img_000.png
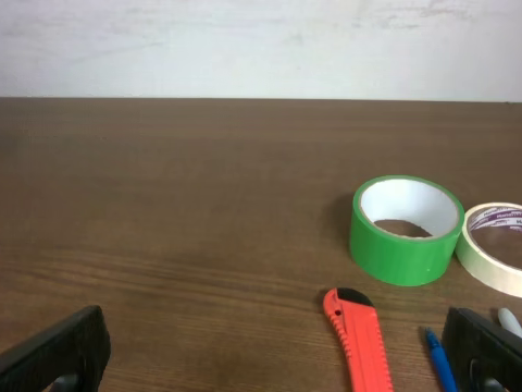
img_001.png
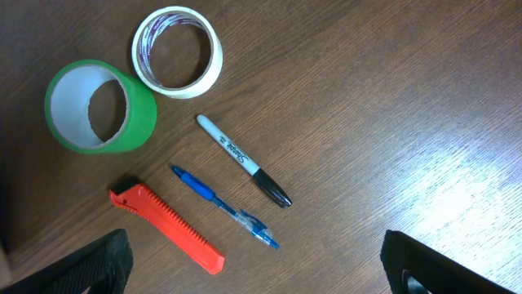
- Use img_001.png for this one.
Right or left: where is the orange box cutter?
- Left
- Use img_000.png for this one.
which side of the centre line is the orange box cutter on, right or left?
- Right
